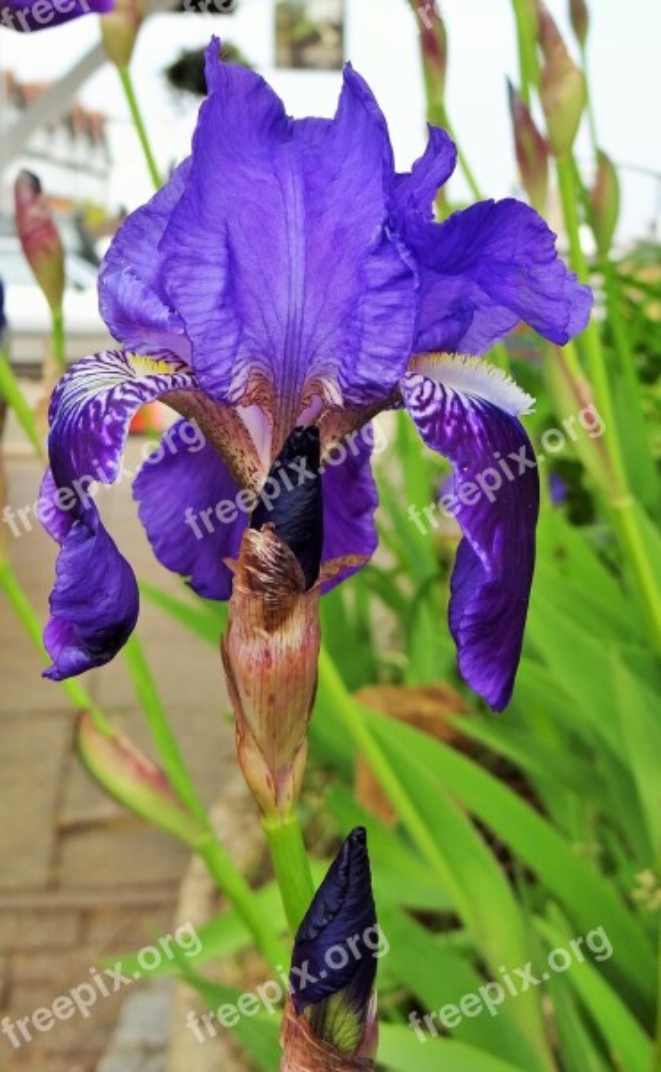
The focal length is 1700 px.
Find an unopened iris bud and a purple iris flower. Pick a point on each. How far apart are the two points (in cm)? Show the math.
Unopened iris bud: at (334, 971), depth ≈ 32.0 cm
Purple iris flower: at (301, 351), depth ≈ 34.9 cm
Difference in the image plane ≈ 12.0 cm
Depth difference = 34.9 − 32.0 = 2.9 cm
Total distance = √(difference in the image plane² + depth difference²) = √(12.0² + 2.9²) = 12.3 cm
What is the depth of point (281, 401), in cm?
35.4
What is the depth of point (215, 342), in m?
0.34
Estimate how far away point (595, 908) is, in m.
0.58
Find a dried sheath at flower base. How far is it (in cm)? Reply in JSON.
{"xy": [279, 624], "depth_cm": 33.2}
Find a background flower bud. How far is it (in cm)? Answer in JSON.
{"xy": [40, 238], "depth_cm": 54.3}
